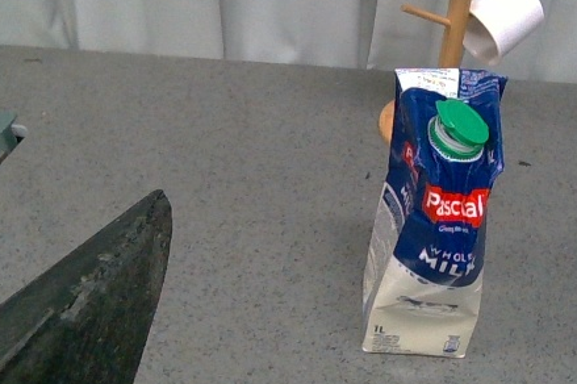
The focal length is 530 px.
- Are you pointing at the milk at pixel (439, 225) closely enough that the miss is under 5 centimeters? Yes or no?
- No.
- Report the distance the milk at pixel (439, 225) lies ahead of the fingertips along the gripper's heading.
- About 13.1 centimeters.
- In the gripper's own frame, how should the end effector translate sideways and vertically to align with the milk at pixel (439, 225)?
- Right by 4.5 centimeters, down by 12.2 centimeters.
